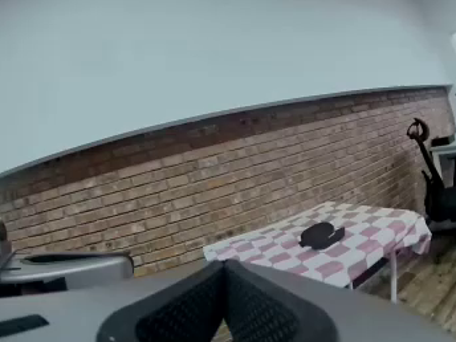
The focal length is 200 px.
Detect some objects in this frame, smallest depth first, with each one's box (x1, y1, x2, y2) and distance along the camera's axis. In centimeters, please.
1. pink checkered tablecloth: [204, 201, 431, 288], 64.7 cm
2. black round object: [300, 221, 345, 251], 75.0 cm

